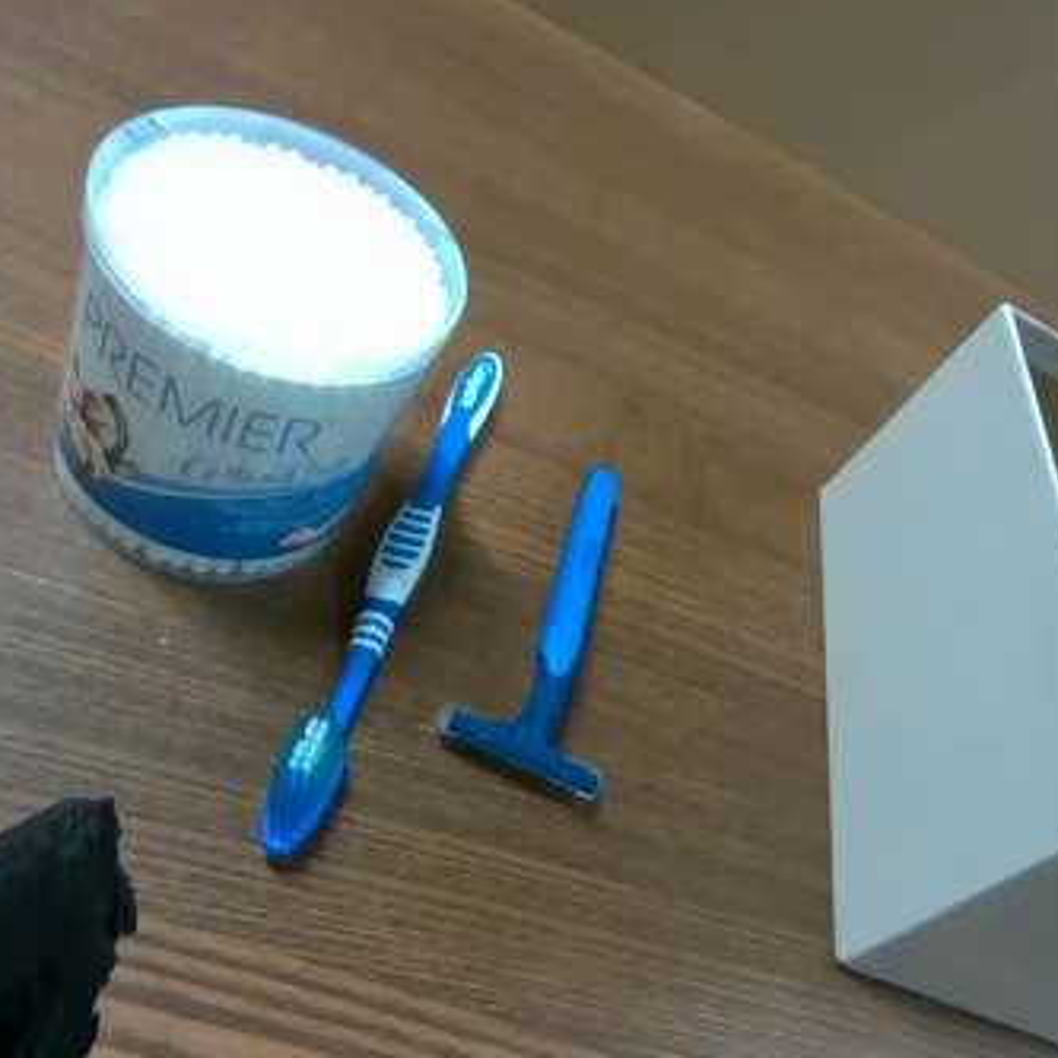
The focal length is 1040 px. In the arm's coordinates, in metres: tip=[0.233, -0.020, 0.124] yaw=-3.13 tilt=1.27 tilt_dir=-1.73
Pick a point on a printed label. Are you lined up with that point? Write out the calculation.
Printed label: at (211, 424)
Spot straight below the gripper: below the picture
Offset right in the picture ≈ -0.051 m
Offset up in the picture ≈ 0.114 m
Picture right, in the arm's axes = (cos(yaw), sin(yaw)) = (cos(-3.13), sin(-3.13)) = (-1.000, -0.012)
Picture up, in the arm's axes = (-sin(yaw), cos(yaw)) = (0.012, -1.000)
Move = offset right * picture right + offset up * picture up = -0.051 * (-1.000, -0.012) + 0.114 * (0.012, -1.000) = (0.052, -0.113) m
Goal = tip + move = (0.233, -0.020) + (0.052, -0.113) = (0.285, -0.133) m
Length of the move = sqrt(0.052^2 + (-0.113)^2) = 0.124 m
Lined up (within 0.02 m)? 0.124 >= 0.02, so no
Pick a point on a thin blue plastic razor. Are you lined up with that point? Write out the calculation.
Thin blue plastic razor: at (554, 630)
Spot straight below the gripper: below the picture
Offset right in the picture ≈ 0.050 m
Offset up in the picture ≈ 0.129 m
Picture right, in the arm's axes = (cos(yaw), sin(yaw)) = (cos(-3.13), sin(-3.13)) = (-1.000, -0.012)
Picture up, in the arm's axes = (-sin(yaw), cos(yaw)) = (0.012, -1.000)
Move = offset right * picture right + offset up * picture up = 0.050 * (-1.000, -0.012) + 0.129 * (0.012, -1.000) = (-0.048, -0.130) m
Goal = tip + move = (0.233, -0.020) + (-0.048, -0.130) = (0.185, -0.150) m
Length of the move = sqrt((-0.048)^2 + (-0.130)^2) = 0.139 m
Lined up (within 0.02 m)? 0.139 >= 0.02, so no
